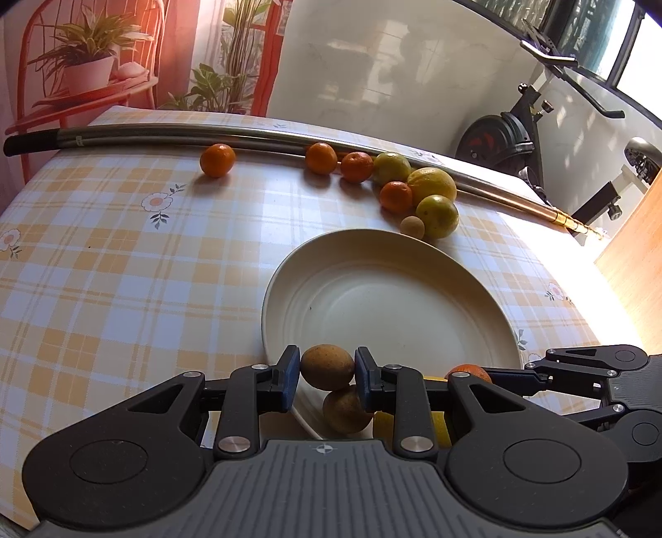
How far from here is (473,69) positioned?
1154 millimetres

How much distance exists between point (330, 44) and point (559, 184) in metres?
1.192

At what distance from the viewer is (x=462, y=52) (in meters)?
1.091

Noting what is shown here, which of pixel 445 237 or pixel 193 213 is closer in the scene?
pixel 193 213

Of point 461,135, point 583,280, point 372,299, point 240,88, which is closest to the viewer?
point 372,299

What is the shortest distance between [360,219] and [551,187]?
1.320 metres

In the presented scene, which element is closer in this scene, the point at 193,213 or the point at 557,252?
the point at 193,213

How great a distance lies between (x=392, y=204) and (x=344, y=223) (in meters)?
0.065

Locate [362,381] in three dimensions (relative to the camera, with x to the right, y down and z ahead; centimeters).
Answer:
(1.4, 3.8, 11.3)

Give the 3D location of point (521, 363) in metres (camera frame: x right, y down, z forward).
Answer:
(0.152, 0.065, 0.201)

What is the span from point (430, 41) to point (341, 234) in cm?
142.9

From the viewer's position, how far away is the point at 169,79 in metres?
0.692

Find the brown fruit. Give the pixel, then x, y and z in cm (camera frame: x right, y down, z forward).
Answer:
(327, 366), at (0.1, 3.9, 13.7)

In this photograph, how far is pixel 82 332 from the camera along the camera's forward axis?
15.8 cm

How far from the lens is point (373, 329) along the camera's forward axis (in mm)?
221

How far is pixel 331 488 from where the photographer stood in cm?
4.8

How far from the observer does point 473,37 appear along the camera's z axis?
3.338 ft

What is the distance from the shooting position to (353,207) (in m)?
0.326
